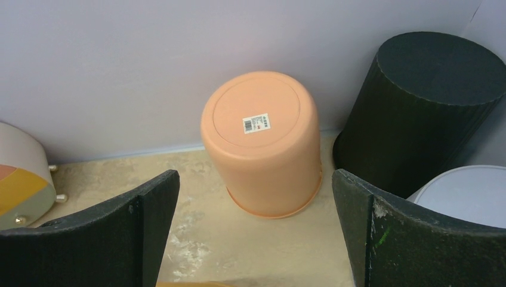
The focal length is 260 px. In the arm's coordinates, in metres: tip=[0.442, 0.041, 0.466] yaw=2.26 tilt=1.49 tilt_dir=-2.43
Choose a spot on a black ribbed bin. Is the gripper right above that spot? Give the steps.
Black ribbed bin: pixel (432, 91)
Going straight down, the gripper lands at: (298, 278)
Offset right in the image ≈ 0.221 m
Offset up in the image ≈ 0.195 m
Image right, in the arm's axes = (cos(yaw), sin(yaw)) = (cos(2.26), sin(2.26)) = (-0.636, 0.772)
Image up, in the arm's axes = (-sin(yaw), cos(yaw)) = (-0.772, -0.636)
Move = offset right · image right + offset up · image up = 0.221 · (-0.636, 0.772) + 0.195 · (-0.772, -0.636) = (-0.291, 0.047) m
Target = tip + move = (0.442, 0.041) + (-0.291, 0.047) = (0.151, 0.088) m
Length of the move = √((-0.291)² + 0.047²) = 0.295 m
Lined up (within 0.02 m)? 0.295 ≥ 0.02, so no
